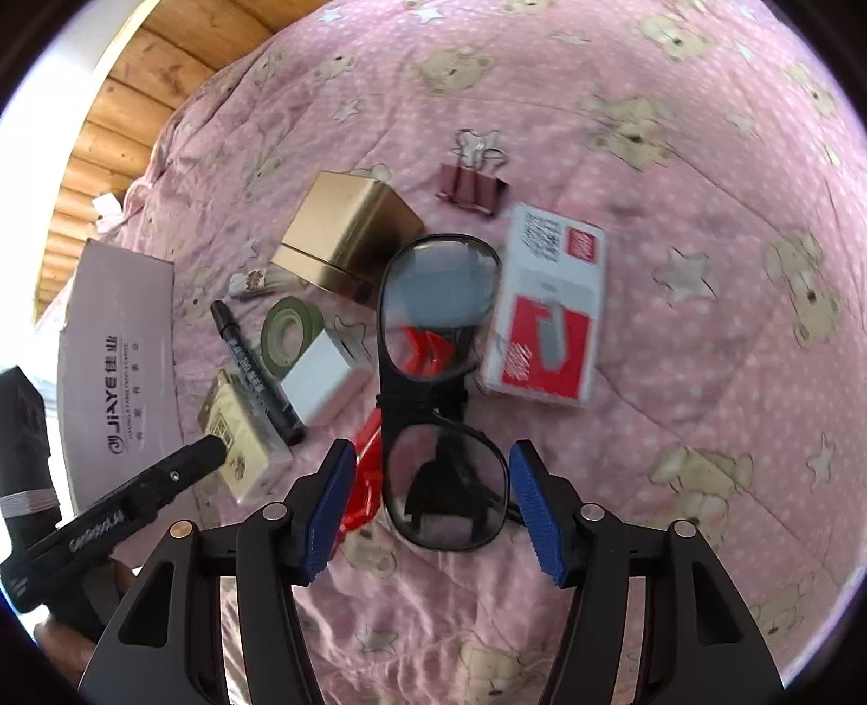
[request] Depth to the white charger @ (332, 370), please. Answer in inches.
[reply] 6.1
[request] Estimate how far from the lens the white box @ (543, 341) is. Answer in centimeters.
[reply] 11.0
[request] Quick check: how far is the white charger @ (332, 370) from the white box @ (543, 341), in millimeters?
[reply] 97
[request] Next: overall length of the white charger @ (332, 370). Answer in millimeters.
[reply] 49
